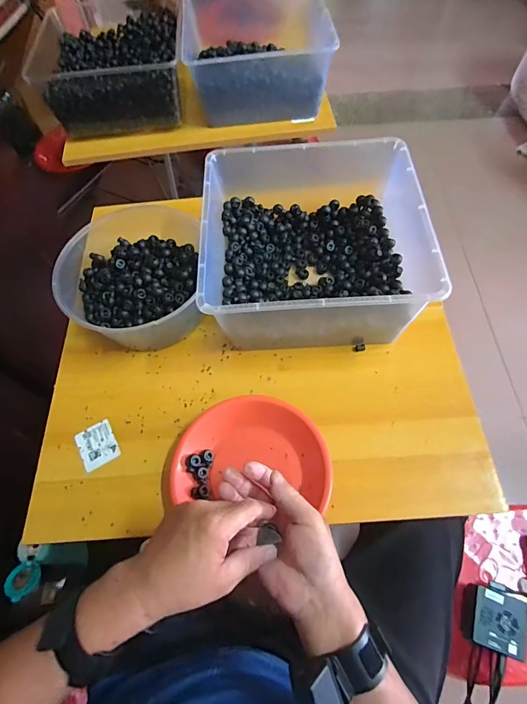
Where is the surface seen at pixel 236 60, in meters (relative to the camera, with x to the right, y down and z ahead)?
(-0.051, -0.557, 0.745)

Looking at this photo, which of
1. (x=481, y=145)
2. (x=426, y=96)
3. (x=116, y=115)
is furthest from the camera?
(x=426, y=96)

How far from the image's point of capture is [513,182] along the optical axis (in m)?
1.322

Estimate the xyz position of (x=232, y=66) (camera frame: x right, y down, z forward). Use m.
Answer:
(-0.059, -0.551, 0.751)

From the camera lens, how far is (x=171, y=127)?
834 mm

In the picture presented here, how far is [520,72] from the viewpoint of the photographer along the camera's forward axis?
1.361 metres

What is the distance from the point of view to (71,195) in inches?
39.87

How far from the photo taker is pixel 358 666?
1.058 ft

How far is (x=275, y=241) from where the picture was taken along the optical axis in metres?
0.657

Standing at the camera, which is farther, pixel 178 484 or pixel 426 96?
pixel 426 96

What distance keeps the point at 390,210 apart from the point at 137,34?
2.362 ft

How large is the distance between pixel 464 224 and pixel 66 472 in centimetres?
133.1

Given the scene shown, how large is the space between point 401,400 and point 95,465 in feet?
1.403

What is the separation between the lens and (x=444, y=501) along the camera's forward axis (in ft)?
1.550

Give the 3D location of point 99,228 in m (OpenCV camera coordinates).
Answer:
(-0.296, -0.222, 0.702)

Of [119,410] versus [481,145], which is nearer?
[119,410]

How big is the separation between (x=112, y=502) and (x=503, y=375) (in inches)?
39.96

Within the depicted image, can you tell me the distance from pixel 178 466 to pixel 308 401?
0.646 feet

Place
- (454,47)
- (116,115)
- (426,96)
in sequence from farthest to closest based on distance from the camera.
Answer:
(454,47), (426,96), (116,115)

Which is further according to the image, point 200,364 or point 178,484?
point 200,364

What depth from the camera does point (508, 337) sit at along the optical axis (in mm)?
1095

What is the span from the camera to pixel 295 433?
1.681ft

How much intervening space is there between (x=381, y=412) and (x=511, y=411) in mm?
674
